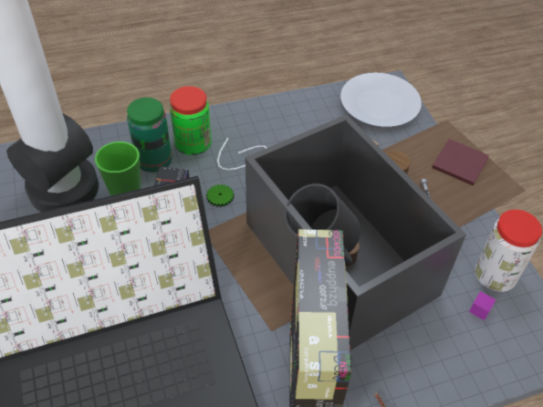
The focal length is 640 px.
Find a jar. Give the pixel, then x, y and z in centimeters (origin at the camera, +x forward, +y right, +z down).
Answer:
(508, 250), at (97.6, 36.8, 7.3)

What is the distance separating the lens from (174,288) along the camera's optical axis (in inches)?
39.42

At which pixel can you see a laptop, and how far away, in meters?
(101, 312), 0.980 meters

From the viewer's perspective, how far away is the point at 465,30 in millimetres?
2728

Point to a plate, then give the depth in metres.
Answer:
[381,99], 1.366 metres

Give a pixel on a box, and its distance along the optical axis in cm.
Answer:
(318, 328), 70.9 cm

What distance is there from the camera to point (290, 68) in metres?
2.534

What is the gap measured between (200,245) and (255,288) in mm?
139

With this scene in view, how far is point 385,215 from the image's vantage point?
3.578ft

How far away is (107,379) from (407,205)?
0.526 m

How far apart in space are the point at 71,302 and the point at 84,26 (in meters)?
1.986

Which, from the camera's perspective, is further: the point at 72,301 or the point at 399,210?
the point at 399,210

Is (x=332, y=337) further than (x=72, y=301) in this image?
No

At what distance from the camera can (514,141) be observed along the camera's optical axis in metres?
2.294

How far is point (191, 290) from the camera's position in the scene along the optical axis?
101.2 centimetres

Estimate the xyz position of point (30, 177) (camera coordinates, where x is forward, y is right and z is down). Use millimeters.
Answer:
(1105, -406, -44)

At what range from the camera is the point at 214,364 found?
96.4 cm

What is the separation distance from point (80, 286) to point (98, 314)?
57 millimetres

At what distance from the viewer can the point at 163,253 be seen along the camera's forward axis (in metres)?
0.968

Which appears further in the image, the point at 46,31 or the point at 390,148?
the point at 46,31

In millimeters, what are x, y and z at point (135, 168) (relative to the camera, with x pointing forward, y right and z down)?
(1103, -230, -60)
